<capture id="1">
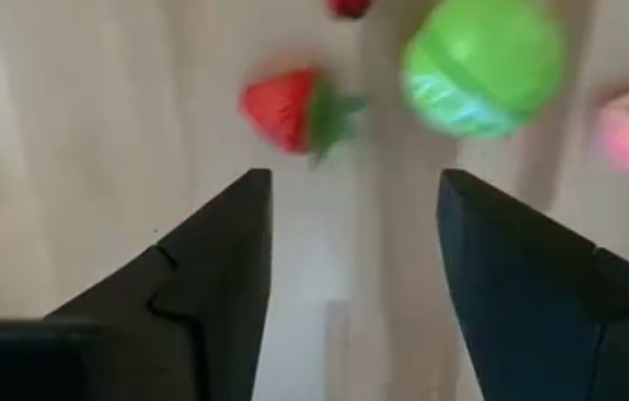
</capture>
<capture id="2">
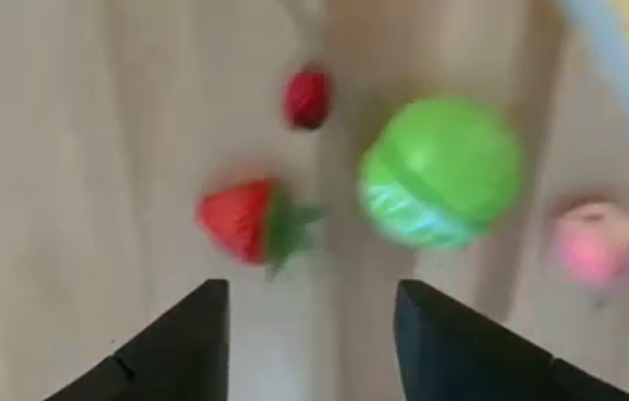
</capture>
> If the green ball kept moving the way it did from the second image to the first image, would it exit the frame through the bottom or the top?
the top
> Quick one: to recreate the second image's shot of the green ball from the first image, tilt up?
yes
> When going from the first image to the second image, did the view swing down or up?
up
